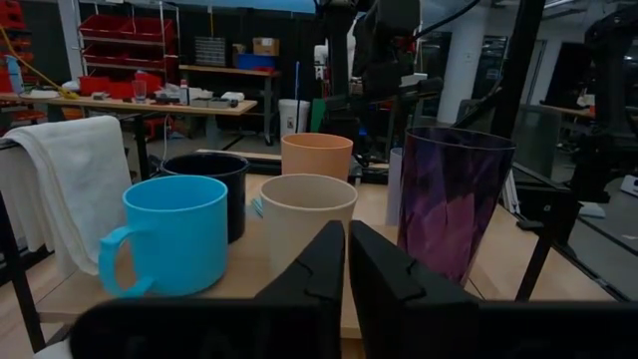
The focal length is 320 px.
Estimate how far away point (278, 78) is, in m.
5.187
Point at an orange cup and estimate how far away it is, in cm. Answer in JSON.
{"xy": [315, 153], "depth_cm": 32.3}
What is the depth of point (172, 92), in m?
2.635
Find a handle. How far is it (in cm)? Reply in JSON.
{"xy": [112, 242], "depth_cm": 23.2}
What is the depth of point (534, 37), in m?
0.639
